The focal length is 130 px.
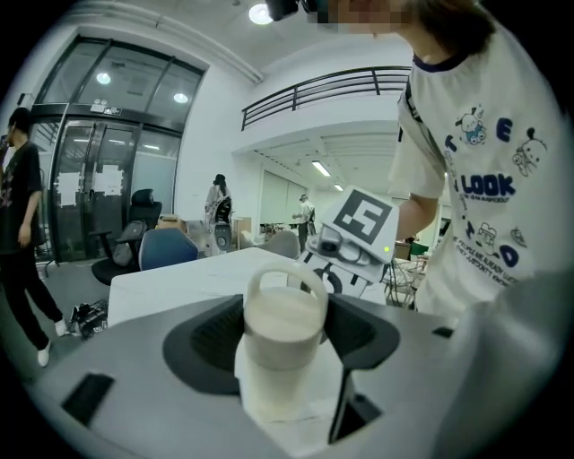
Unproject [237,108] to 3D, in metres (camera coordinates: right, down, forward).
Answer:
(-1.283, -3.209, 2.786)

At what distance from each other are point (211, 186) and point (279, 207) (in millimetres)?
2700

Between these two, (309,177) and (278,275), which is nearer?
(278,275)

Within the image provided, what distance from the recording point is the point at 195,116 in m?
2.12

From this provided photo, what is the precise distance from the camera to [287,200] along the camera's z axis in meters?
5.40

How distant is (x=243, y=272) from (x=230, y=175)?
10.870ft

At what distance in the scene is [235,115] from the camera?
281.4 cm

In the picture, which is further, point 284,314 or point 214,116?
point 214,116

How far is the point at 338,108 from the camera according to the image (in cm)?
161.2

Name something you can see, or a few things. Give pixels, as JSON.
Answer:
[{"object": "container", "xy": [283, 324]}]

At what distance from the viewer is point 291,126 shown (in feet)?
6.92

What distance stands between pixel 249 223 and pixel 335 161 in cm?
315.4

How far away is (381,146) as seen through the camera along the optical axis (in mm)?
2250

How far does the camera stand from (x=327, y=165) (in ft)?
13.16

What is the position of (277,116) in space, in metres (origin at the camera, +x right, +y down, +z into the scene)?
(-0.153, -2.244, 2.248)

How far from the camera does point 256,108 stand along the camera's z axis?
2.72 metres

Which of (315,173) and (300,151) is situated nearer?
(300,151)

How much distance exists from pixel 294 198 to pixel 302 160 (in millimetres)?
1978
